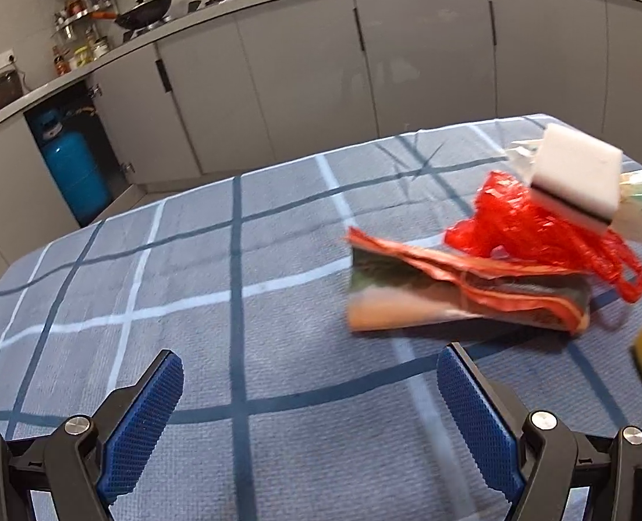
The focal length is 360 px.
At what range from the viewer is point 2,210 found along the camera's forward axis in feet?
3.18

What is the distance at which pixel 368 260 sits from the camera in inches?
8.69

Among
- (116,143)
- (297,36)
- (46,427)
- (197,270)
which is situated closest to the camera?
(46,427)

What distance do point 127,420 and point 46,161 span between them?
177.4cm

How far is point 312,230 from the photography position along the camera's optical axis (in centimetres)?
31.9

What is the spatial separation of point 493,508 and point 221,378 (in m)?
0.18

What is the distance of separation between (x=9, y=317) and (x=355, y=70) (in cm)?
115.8

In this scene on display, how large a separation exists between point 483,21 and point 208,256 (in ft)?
3.56

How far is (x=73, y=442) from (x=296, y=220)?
29.2 cm

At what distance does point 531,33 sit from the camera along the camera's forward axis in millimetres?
810

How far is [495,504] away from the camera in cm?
12.8

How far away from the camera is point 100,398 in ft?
0.71

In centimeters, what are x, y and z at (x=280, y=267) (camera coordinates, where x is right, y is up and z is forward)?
(-3.3, -0.6, 29.3)

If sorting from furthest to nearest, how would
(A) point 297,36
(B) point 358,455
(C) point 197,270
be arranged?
1. (A) point 297,36
2. (C) point 197,270
3. (B) point 358,455

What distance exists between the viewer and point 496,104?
3.342 ft

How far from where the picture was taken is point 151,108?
1355 millimetres

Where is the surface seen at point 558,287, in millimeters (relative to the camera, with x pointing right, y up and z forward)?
(135, -16, 171)

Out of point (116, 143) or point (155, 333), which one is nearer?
point (155, 333)

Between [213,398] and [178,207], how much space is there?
27.8 centimetres

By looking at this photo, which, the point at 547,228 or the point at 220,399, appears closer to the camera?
the point at 547,228

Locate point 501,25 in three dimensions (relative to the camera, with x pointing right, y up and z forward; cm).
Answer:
(56.7, 72.0, 83.1)

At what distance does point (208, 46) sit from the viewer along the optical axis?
3.695 ft

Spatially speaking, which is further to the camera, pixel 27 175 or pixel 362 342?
pixel 27 175
